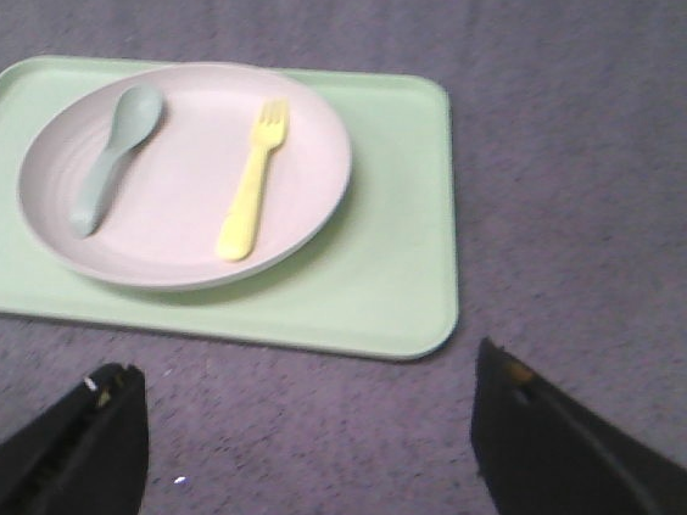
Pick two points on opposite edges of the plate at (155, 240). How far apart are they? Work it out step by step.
Actual span ≈ 22.0 cm
Opposite edges: (20, 176), (348, 176)
Span in pixels = 348 - 20 = 328 px
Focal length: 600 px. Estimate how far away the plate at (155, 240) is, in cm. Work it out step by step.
Distance = focal length * actual span / span in pixels = 600 * 22.0 / 328 = 40.2 cm
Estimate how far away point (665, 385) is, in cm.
31.7
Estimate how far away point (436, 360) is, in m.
0.33
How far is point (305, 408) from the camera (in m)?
0.32
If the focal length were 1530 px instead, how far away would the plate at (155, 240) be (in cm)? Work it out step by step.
Distance = focal length * actual span / span in pixels = 1530 * 22.0 / 328 = 102.6 cm
